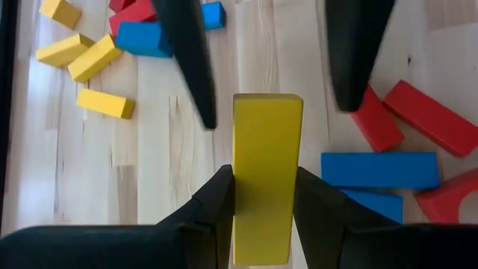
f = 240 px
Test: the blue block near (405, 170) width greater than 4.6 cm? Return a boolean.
False
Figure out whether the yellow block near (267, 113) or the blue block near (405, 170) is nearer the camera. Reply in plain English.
It's the yellow block.
